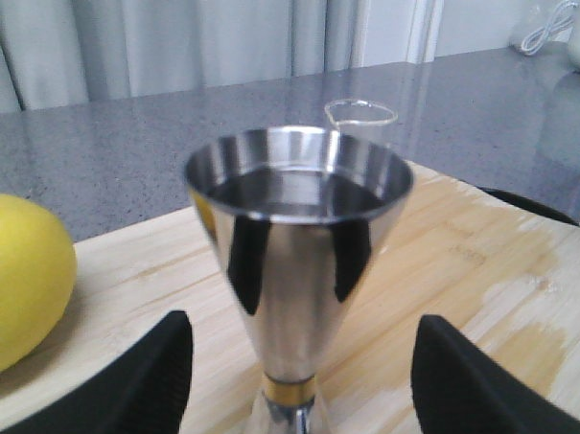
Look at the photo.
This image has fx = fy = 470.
Determine the left-right offset of the lemon from the fingertips. (in cm) left: 9.7
The lemon: still ahead of the fingertips after they advance 10 centimetres in the direction they face? Nope.
